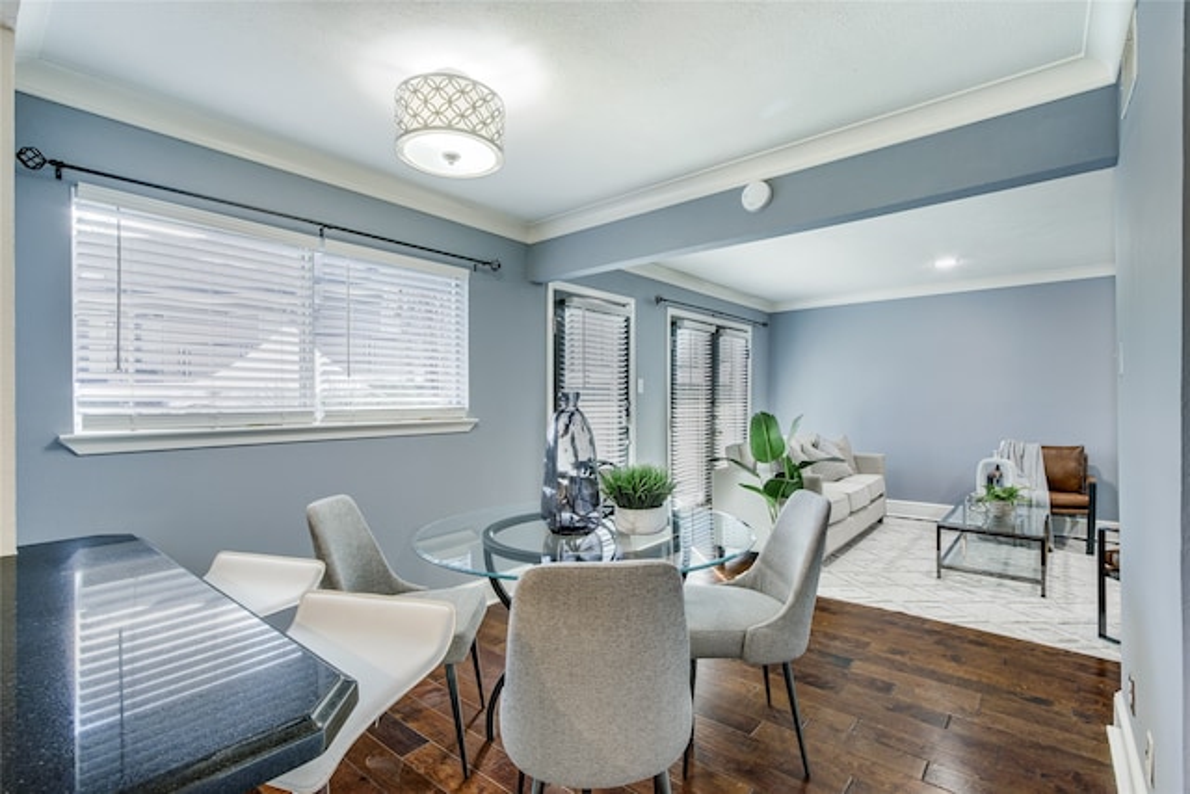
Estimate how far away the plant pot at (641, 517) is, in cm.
202.7
